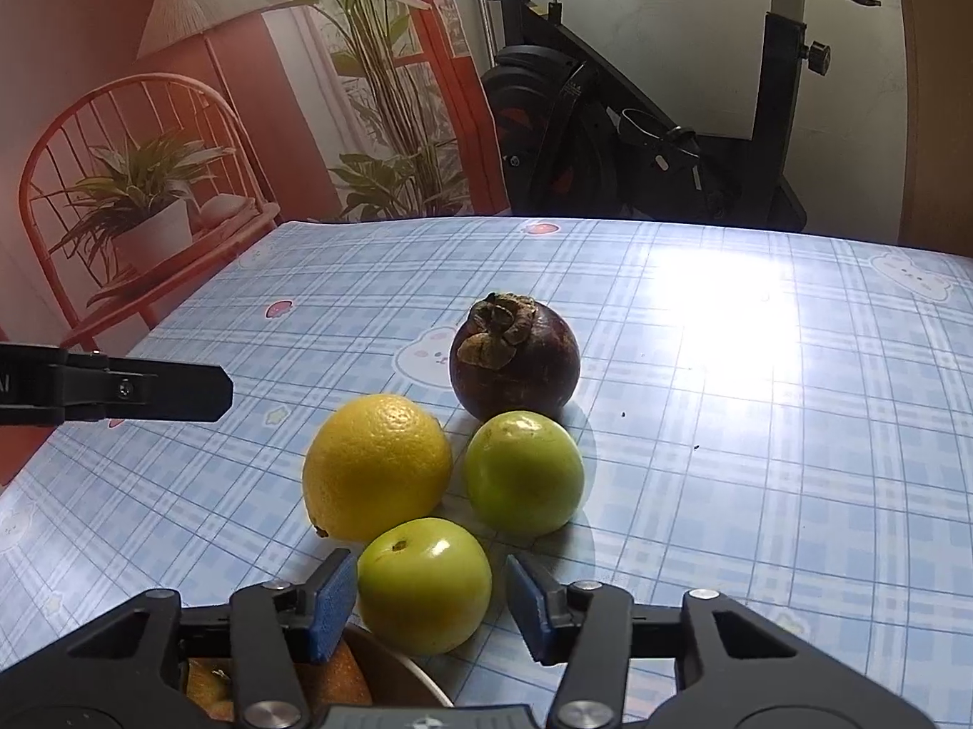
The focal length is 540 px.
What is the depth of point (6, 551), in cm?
31.7
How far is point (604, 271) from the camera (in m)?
0.328
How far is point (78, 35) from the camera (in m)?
0.526
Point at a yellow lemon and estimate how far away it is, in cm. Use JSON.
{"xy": [376, 467], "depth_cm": 19.5}
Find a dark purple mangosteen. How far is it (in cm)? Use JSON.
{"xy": [514, 360], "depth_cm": 21.4}
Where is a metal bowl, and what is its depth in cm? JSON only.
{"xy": [403, 674], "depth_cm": 13.7}
